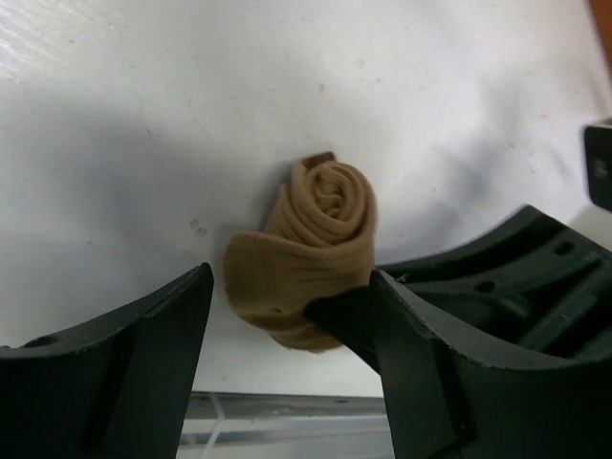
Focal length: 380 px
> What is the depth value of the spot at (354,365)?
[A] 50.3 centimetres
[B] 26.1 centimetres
B
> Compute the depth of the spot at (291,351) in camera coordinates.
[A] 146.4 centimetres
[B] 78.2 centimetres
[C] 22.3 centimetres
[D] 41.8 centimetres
C
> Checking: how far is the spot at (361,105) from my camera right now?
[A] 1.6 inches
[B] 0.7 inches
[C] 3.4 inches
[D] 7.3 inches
D
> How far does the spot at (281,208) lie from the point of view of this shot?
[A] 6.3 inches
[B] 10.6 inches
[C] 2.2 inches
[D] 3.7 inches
A
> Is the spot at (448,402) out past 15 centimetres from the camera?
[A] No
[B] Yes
A
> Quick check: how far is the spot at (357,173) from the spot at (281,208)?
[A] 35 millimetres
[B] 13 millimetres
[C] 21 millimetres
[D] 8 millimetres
A
